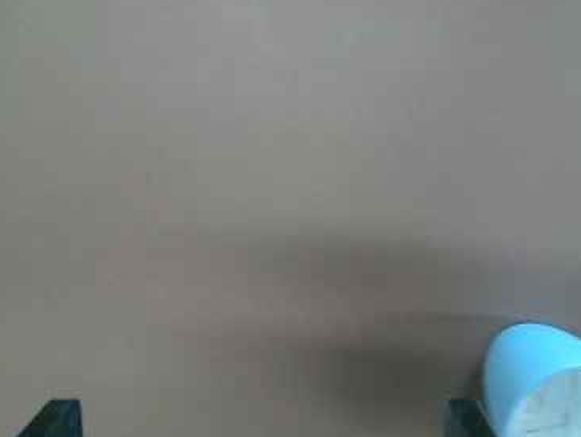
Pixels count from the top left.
distance left right from fingers to the cup at (534, 366), in millimetres?
134mm right, roughly.

Give me the depth of the cup at (534, 366). In millimetres, please.
Around 330mm.

